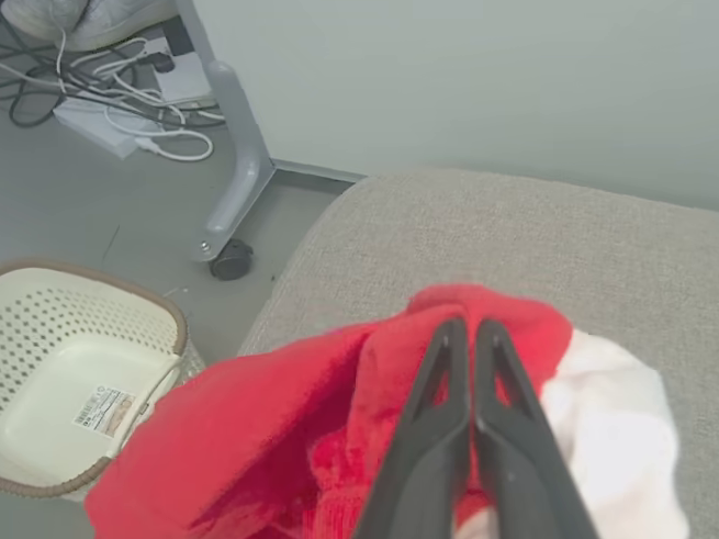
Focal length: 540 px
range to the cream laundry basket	0.78 metres
